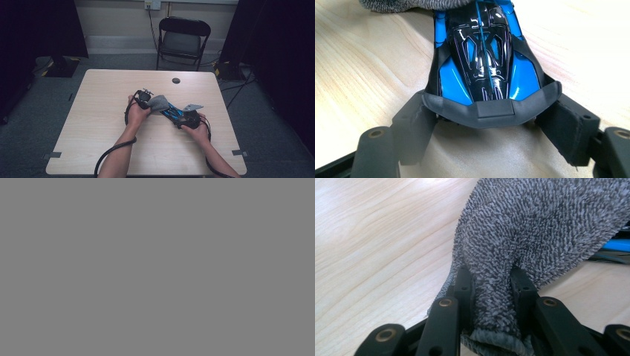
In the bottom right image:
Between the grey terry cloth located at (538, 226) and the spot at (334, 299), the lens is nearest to the grey terry cloth located at (538, 226).
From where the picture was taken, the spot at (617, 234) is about 10.6 cm away.
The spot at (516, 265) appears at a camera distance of 9.3 cm.
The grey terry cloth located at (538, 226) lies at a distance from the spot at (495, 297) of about 5.0 cm.
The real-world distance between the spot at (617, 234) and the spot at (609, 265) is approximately 3.6 cm.
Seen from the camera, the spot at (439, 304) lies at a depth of 6.9 cm.
